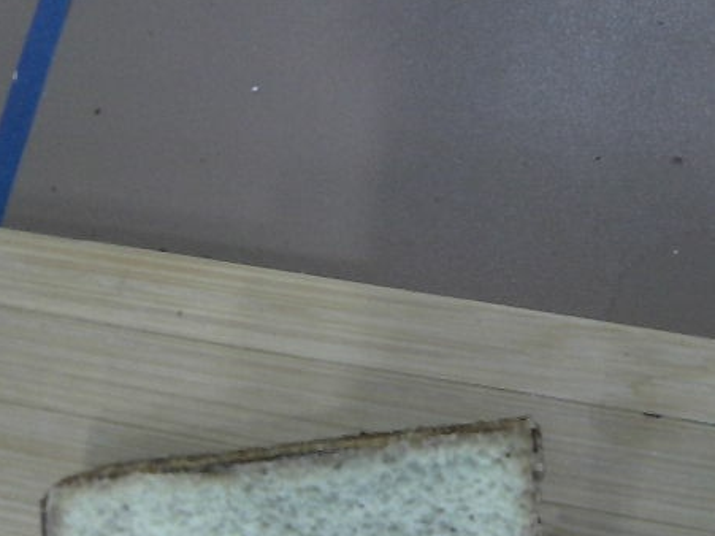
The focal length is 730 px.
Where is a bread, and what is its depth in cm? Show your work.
Location: (292, 533)
Opposite edges: (45, 531), (536, 521)
Size in the image = √((536 - 45)² + (531 - 521)²) = 491 px
Physical size ≈ 10.6 cm
Depth = focal length × physical size / size in the image = 730 × 10.6 / 491 = 15.8 cm
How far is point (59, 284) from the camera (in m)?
0.187
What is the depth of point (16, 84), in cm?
21.6
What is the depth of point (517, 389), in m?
0.170
